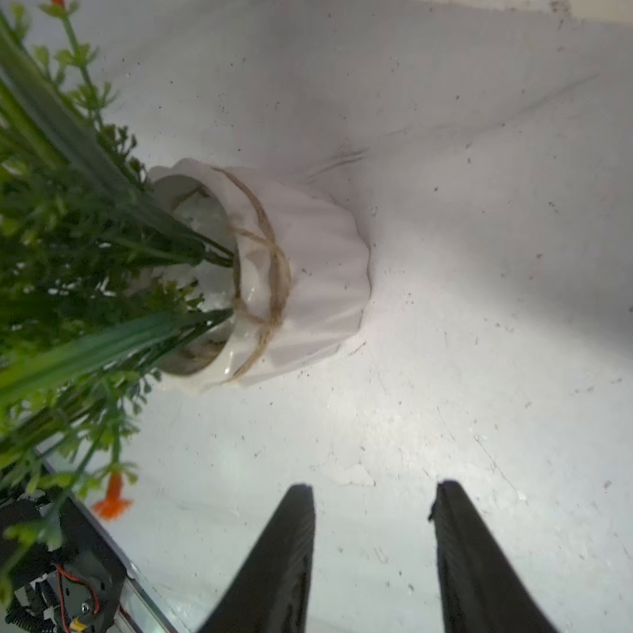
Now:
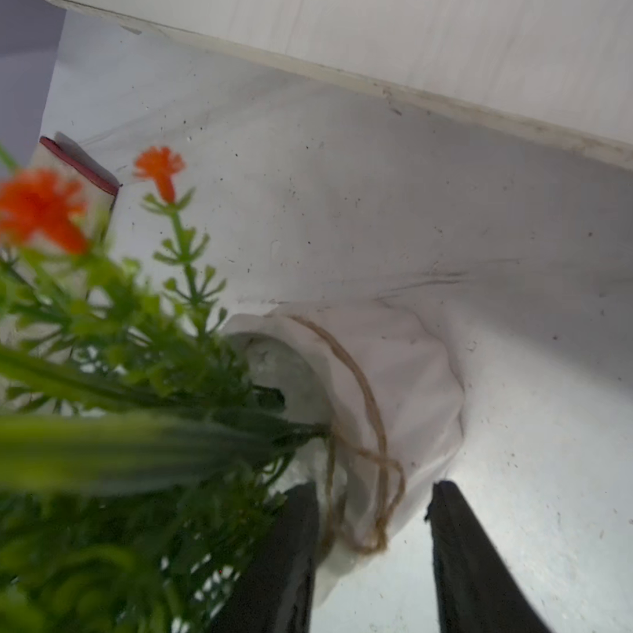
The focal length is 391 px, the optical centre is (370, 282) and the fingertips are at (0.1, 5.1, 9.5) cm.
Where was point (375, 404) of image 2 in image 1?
[266, 219]
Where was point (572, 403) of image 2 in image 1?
[451, 240]
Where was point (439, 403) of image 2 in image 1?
[338, 244]
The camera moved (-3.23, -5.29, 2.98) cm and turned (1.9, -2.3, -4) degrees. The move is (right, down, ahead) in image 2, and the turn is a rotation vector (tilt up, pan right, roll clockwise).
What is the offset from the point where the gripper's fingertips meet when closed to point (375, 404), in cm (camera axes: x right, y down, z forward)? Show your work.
Same point in image 1: (266, 219)
Lens distortion: small
Corrected for the turn = (266, 219) rotated by (-1.9, 2.3, 4) degrees = (287, 226)
Shift in y = 226 - 404 = -178 px
Pixels from centre = 226 - 282 = -56 px
Depth = (focal length * move down - pixels from centre * move ahead) / shift = (391 * (-5.29) - (-56) * 2.98) / (-178) = (-2068.39 - (-166.88)) / (-178) = -1901.51 / (-178) = 10.7 cm
Right of the camera ~ 0.1 cm
Down from the camera ~ 3.1 cm
From the fingertips = (right, down, depth) - fingertips = (0.1, 3.1, 10.7) - (0.1, 5.1, 9.5) = (0.0, -2.0, 1.2) cm
Between the fingers? no
